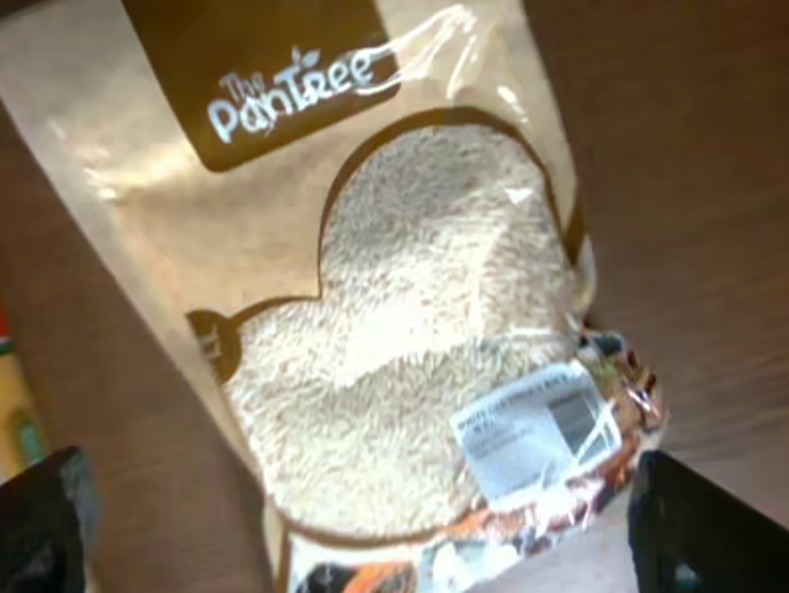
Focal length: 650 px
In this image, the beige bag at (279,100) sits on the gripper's left.
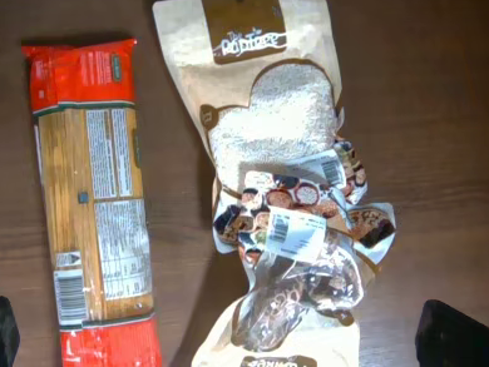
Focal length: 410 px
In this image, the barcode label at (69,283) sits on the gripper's left.
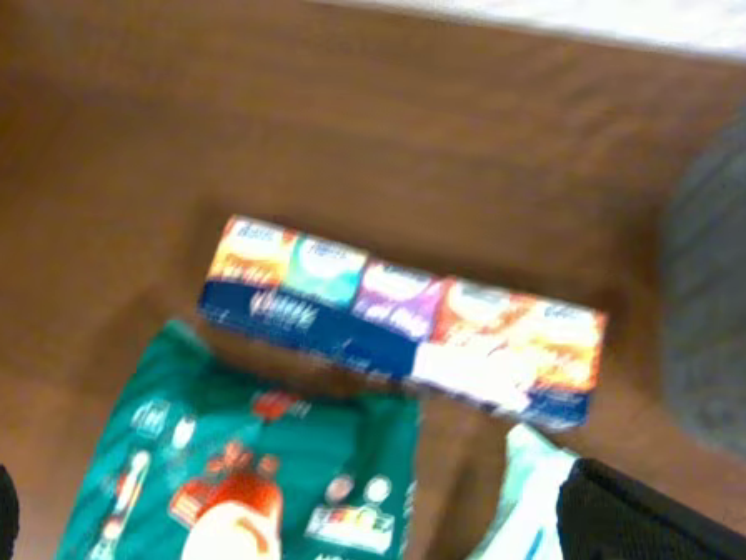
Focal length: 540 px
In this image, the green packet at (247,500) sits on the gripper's left.
